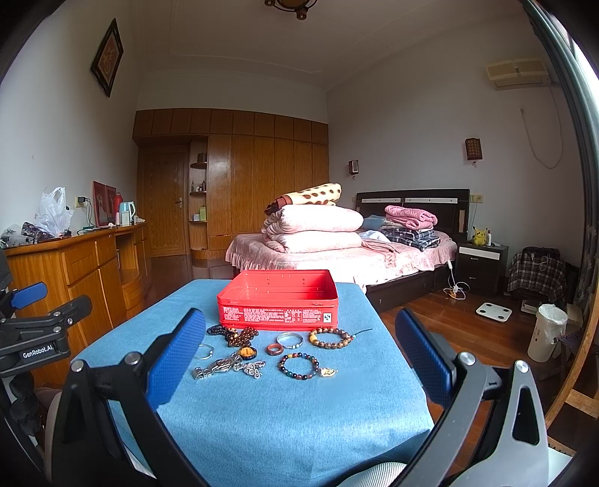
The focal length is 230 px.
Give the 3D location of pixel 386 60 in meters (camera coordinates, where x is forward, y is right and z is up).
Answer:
(2.605, 1.377, 2.962)

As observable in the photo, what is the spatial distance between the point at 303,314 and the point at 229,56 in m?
4.121

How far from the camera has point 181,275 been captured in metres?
2.690

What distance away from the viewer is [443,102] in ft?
6.621

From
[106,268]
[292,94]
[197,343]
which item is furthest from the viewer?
[292,94]

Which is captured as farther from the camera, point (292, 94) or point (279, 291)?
point (292, 94)

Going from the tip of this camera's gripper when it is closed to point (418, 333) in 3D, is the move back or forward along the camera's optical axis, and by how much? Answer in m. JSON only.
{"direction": "back", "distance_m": 0.046}

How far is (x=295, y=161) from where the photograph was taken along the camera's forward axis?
13.088 feet

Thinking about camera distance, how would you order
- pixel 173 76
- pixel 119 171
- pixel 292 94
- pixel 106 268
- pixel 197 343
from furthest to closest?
1. pixel 292 94
2. pixel 173 76
3. pixel 119 171
4. pixel 106 268
5. pixel 197 343

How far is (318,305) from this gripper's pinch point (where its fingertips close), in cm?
31.2

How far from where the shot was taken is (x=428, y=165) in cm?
242.2

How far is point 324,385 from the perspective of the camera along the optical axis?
0.278 metres

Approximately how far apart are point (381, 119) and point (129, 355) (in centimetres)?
376.3

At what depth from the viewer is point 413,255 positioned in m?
1.686

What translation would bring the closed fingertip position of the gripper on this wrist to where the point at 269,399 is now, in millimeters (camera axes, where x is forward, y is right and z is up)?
(121, -41, -163)

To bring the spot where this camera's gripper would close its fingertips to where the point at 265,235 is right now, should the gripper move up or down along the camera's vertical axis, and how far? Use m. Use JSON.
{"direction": "up", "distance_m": 0.119}

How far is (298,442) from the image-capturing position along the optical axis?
18.5cm

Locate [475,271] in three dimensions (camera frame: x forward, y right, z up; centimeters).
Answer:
(168.6, 163.4, -24.2)

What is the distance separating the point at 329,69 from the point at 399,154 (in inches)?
83.07

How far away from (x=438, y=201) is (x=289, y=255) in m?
2.002

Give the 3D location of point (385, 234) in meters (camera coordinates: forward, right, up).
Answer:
(2.079, 0.806, 0.105)

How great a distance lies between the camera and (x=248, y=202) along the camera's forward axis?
371.7 centimetres

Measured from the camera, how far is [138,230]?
6.350 ft

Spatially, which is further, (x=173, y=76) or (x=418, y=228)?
(x=173, y=76)

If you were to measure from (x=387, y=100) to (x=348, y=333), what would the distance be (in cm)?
358.3

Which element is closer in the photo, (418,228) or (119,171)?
(418,228)

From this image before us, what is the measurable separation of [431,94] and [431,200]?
1.448 meters
